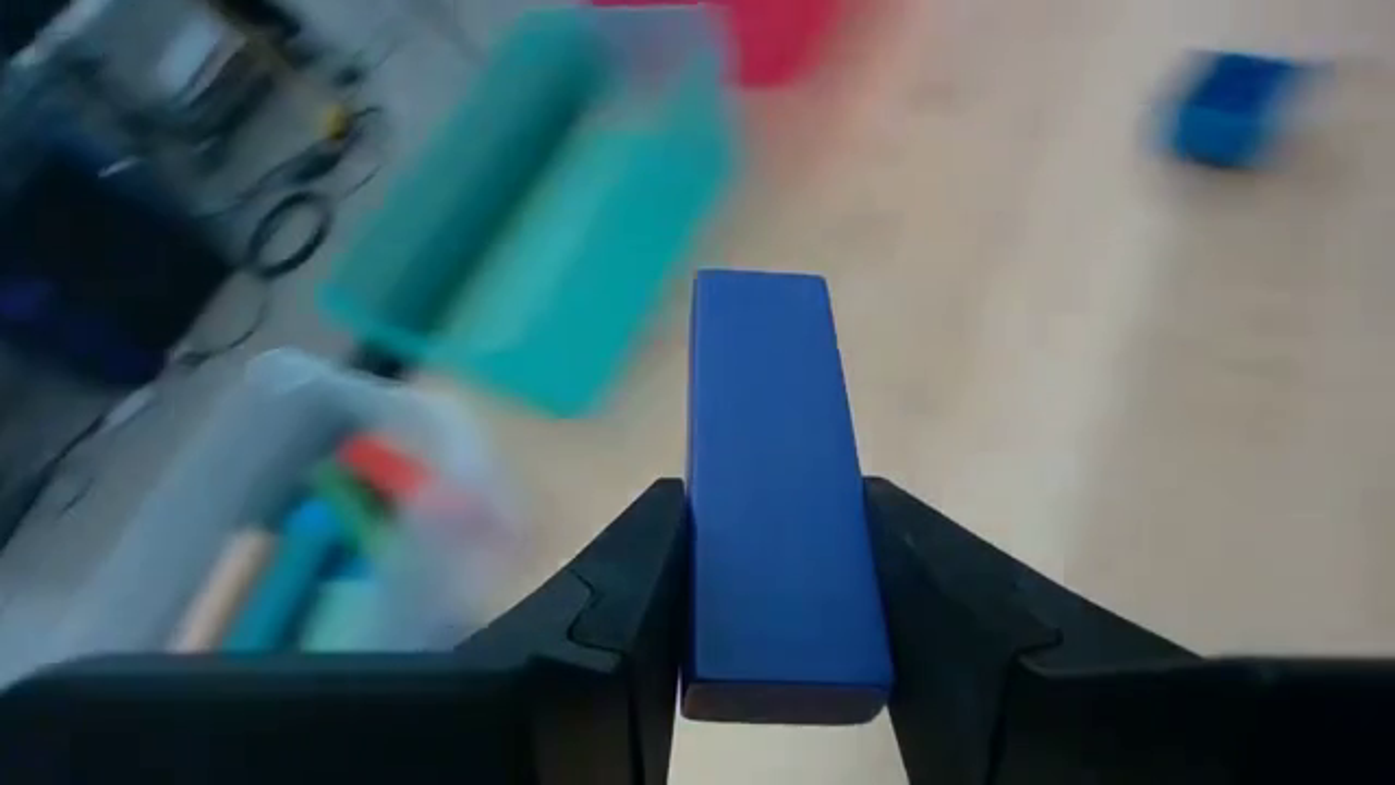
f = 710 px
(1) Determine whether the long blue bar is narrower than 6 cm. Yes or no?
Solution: Yes
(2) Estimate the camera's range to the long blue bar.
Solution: 10.4 cm
